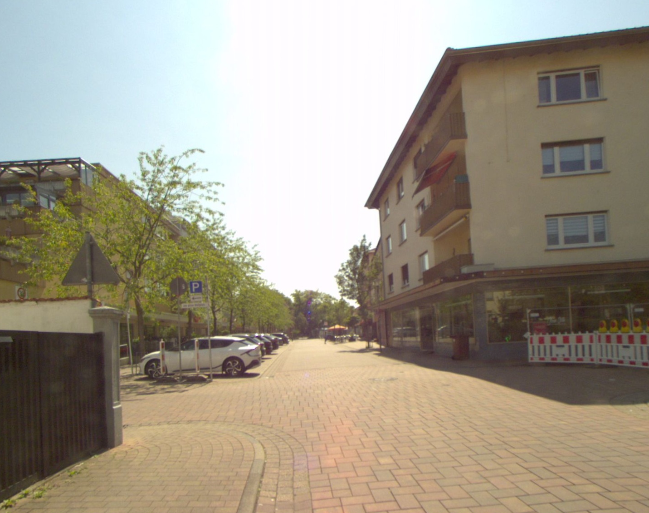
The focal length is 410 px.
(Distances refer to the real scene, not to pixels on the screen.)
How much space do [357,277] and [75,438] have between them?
104 ft

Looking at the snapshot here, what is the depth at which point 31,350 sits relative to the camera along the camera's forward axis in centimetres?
426

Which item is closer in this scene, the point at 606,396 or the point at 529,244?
the point at 606,396

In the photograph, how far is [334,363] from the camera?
19195mm

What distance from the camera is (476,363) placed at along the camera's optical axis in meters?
15.6

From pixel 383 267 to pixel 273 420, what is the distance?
27973mm

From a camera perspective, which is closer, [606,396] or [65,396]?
[65,396]

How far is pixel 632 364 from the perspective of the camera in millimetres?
11032

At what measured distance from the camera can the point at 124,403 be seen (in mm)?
9956

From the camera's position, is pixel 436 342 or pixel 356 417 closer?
pixel 356 417

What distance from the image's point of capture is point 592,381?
33.3ft

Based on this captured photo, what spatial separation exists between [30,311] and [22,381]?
1.89 metres

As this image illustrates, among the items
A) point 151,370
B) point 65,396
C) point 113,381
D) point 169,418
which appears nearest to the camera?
point 65,396

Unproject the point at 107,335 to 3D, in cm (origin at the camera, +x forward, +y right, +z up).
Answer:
(536, -292, -106)

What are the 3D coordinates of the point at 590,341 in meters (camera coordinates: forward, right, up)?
(12.59, 8.08, -2.63)

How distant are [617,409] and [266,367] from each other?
49.0 feet

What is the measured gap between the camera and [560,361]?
13.2 m

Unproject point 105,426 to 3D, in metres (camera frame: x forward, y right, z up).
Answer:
(5.00, -2.88, -2.20)

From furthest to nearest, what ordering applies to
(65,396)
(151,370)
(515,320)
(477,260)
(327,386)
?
(515,320) > (477,260) > (151,370) > (327,386) > (65,396)

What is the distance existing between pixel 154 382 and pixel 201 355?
2.04 m

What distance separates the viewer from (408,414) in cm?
710

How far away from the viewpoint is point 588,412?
693cm

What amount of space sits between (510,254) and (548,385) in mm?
7890
